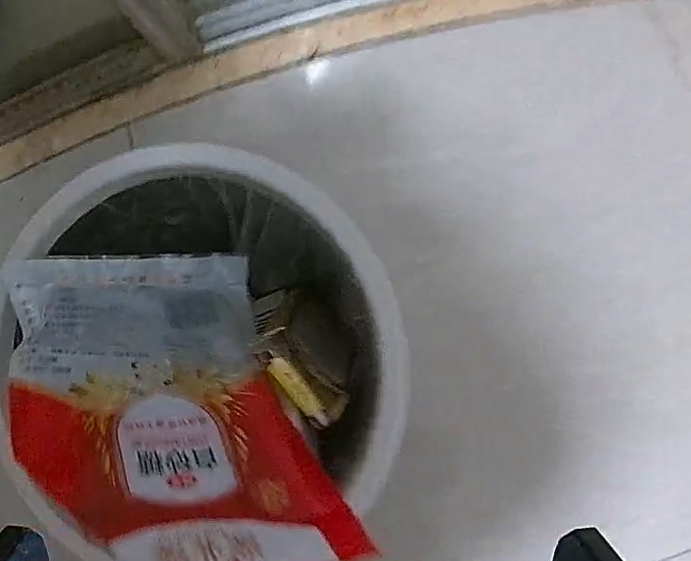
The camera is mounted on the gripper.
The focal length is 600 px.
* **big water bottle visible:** no
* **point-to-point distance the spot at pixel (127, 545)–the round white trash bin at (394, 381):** 14.6 cm
